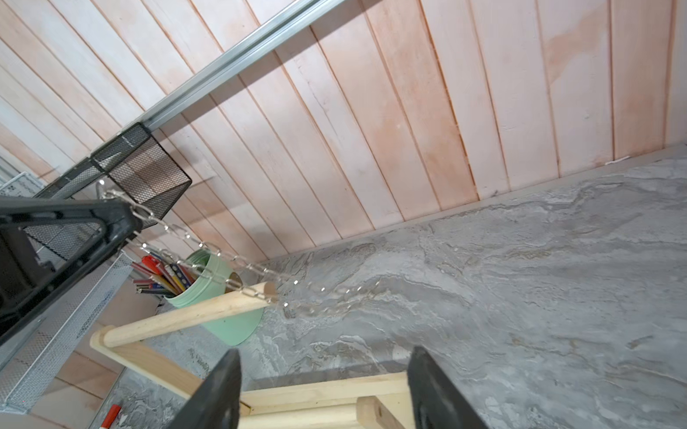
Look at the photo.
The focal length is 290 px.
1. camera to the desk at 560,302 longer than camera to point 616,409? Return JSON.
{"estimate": true}
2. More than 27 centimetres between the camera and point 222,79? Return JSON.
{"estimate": true}
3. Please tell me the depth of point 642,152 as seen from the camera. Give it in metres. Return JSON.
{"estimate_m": 0.430}
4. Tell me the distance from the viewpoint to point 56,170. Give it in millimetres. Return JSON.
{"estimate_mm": 650}
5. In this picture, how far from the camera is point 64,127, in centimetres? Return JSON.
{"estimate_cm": 56.9}
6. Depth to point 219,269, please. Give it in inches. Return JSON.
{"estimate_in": 20.6}
